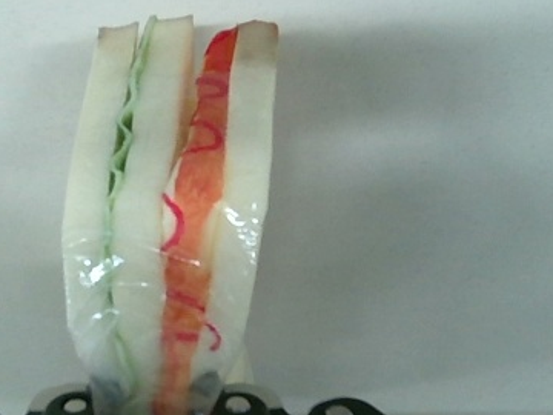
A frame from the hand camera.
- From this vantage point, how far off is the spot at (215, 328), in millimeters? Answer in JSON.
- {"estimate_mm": 130}
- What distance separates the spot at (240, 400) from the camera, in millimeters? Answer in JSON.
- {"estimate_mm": 124}
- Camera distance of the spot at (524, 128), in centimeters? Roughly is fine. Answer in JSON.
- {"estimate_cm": 21}
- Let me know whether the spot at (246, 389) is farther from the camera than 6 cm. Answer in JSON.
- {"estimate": true}
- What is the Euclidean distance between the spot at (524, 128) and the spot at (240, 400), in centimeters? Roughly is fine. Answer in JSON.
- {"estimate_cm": 14}
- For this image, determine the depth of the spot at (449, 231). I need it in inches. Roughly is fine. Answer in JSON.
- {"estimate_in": 9}
